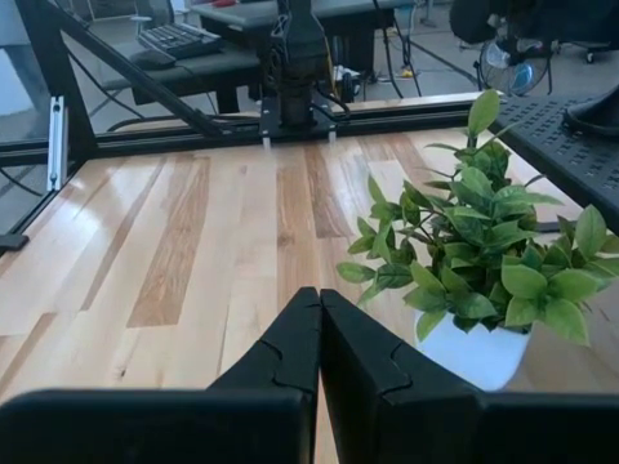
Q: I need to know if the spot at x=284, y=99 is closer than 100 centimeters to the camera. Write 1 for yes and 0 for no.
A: 1
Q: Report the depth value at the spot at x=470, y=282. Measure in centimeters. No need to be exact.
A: Its depth is about 23 centimeters.
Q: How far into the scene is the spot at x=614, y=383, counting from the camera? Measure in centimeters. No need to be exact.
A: The camera is 29 centimeters from the spot at x=614, y=383.
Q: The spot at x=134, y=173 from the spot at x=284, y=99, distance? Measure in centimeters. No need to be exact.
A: Estimated: 25 centimeters.
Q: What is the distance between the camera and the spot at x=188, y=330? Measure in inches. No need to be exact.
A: 13 inches from the camera.
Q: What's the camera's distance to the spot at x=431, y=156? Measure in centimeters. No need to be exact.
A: 60 centimeters, roughly.
